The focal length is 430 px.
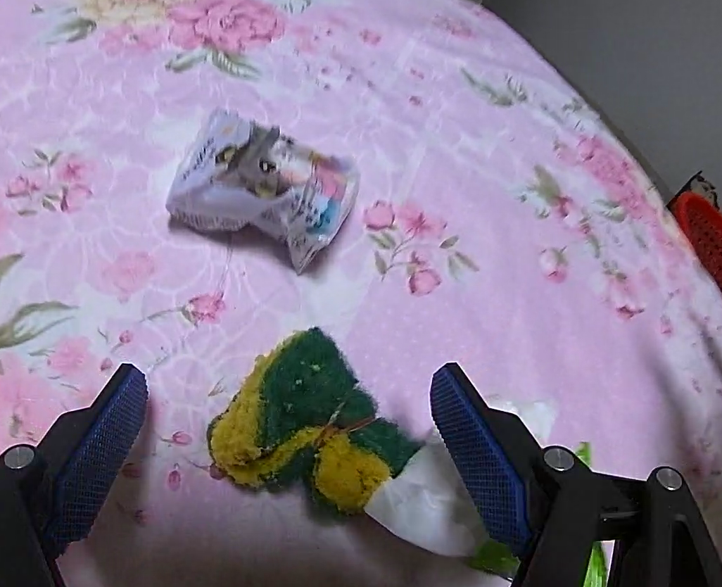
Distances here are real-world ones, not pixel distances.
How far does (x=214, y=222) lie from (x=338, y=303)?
5.6cm

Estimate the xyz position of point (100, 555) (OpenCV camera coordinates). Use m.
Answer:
(-0.074, 0.083, 0.097)

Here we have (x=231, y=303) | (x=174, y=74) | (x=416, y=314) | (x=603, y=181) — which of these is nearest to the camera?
(x=231, y=303)

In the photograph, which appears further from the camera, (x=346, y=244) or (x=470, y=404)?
(x=346, y=244)

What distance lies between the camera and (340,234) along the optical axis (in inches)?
7.22

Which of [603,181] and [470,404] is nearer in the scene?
[470,404]

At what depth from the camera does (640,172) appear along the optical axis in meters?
0.302

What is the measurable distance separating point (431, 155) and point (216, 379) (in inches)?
6.32

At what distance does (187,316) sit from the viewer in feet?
0.475

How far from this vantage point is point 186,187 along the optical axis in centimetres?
14.5

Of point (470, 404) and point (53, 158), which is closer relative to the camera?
point (470, 404)

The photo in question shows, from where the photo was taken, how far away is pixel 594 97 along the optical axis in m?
1.821

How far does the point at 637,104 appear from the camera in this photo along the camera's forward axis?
1.629m

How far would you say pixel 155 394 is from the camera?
128 mm

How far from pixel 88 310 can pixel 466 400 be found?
127 millimetres

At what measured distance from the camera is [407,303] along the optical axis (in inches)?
6.90

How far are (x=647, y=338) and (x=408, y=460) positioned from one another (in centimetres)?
18.1

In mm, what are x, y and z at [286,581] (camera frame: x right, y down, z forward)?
(-19, 90, 113)

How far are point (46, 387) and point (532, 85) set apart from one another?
0.379 meters

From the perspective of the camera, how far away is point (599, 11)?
5.069 feet

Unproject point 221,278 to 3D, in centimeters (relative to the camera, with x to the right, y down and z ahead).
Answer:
(-5.2, -0.5, 15.6)

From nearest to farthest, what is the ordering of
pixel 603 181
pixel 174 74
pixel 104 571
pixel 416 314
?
1. pixel 104 571
2. pixel 416 314
3. pixel 174 74
4. pixel 603 181

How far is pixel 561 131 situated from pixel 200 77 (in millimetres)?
252
